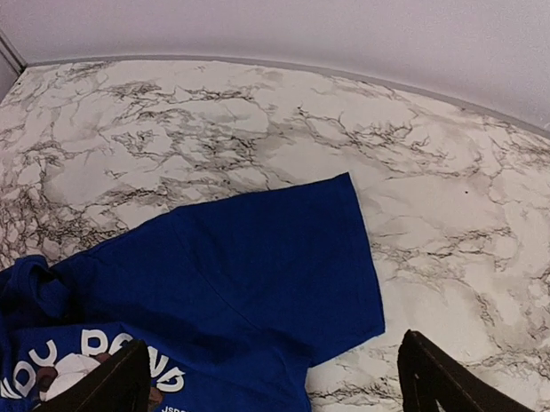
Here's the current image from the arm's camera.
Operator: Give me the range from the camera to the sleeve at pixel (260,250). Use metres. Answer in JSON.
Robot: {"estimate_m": 0.297}
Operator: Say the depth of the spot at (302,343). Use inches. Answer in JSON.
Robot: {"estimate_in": 10.2}
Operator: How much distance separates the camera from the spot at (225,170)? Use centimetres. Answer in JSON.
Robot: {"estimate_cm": 34.2}
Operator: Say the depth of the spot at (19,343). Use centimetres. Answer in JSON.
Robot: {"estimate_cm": 19.6}
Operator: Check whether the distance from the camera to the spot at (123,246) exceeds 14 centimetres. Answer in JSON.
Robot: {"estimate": true}
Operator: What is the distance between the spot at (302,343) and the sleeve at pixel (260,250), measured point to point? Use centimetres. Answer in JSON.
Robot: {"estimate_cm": 9.7}
